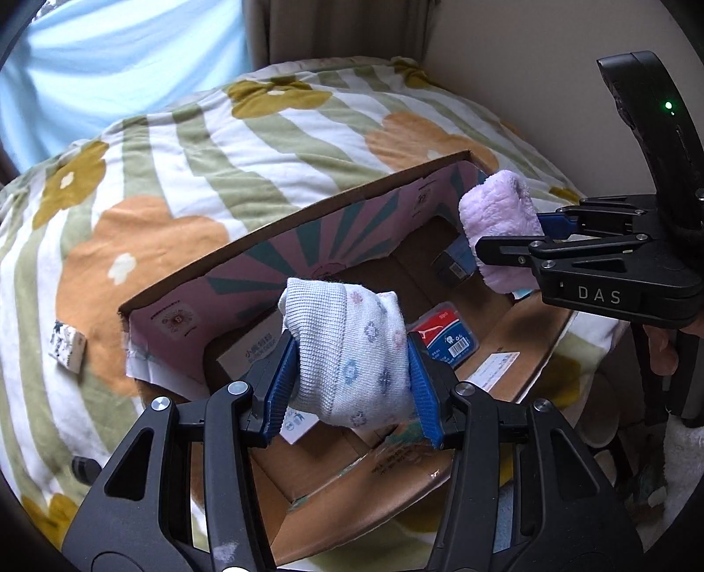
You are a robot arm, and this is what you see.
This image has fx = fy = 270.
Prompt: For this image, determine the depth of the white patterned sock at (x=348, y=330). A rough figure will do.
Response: The white patterned sock at (x=348, y=330) sits about 0.10m away.

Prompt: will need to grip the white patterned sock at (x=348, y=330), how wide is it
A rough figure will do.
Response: It measures about 0.04m.

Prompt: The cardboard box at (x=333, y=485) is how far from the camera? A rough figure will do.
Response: Roughly 0.15m from the viewpoint.

